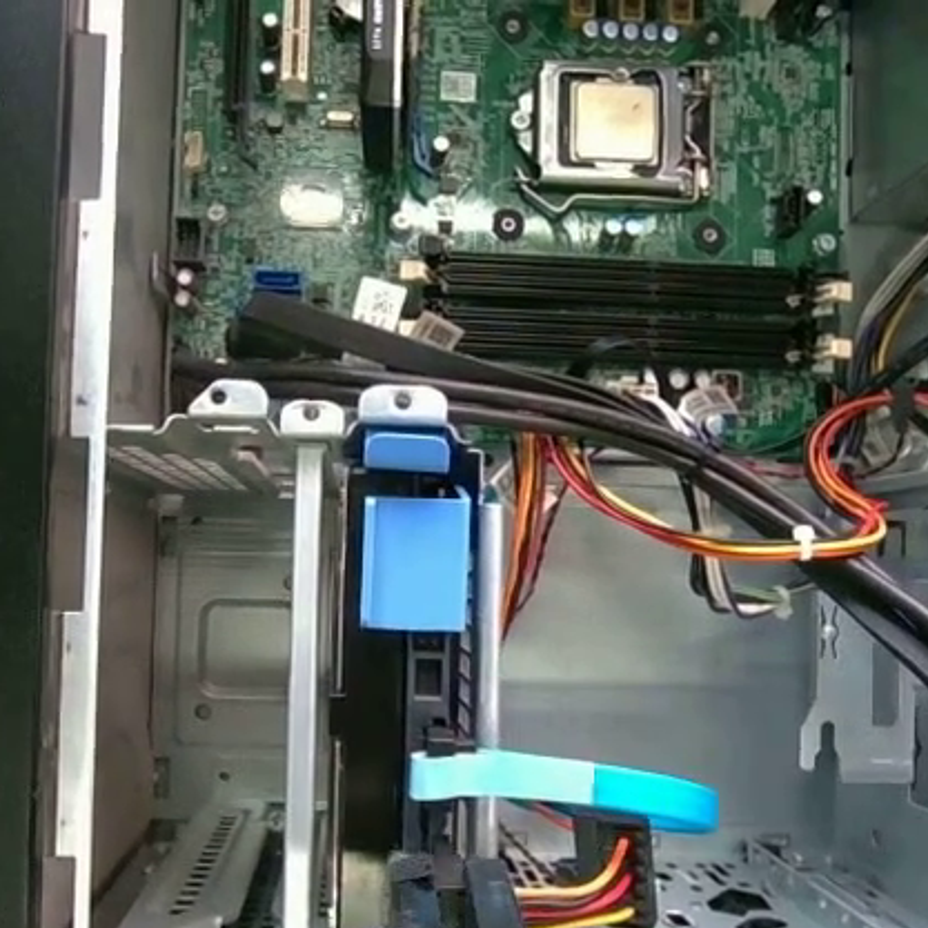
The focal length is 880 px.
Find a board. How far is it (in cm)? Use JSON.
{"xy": [281, 194], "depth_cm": 31.5}
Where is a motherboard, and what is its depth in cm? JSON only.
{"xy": [588, 188], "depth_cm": 31.8}
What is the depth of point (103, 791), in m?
0.243
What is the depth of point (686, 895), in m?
0.288
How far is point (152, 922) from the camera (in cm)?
20.3
